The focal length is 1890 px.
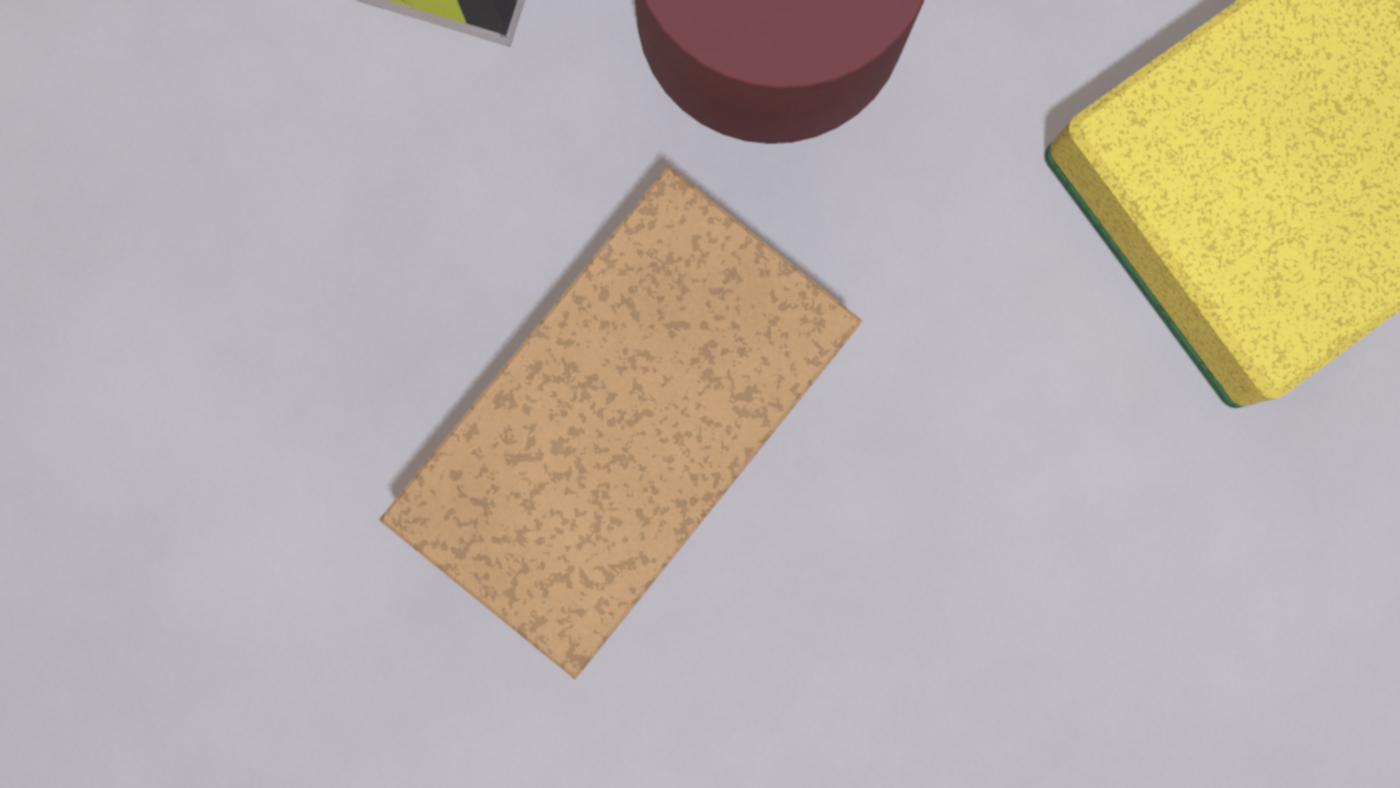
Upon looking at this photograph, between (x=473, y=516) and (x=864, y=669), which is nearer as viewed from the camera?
(x=473, y=516)

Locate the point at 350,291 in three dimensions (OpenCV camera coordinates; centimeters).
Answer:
(-7.8, -2.3, 42.0)

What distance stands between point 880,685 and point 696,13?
150mm

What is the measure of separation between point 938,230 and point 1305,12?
0.089m

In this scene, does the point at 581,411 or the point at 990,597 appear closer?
the point at 581,411

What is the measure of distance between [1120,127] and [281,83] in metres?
0.184

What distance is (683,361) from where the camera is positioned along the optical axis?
383 millimetres

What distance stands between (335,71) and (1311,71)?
0.212 m

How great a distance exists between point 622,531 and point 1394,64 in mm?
188

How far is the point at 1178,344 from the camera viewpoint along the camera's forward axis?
0.421 metres

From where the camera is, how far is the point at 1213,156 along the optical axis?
394mm

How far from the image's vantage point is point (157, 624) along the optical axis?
0.414 metres

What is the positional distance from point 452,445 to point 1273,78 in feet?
0.612

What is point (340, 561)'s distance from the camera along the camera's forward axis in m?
0.416

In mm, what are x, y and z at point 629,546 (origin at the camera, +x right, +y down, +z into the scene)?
(-14, 31, 380)

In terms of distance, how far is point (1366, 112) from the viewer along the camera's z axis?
1.295 feet

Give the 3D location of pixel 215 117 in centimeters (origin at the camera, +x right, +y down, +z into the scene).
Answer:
(-10.8, -6.2, 42.3)

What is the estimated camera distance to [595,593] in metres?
0.379

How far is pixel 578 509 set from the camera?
14.99 inches

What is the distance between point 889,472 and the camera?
1.372 ft
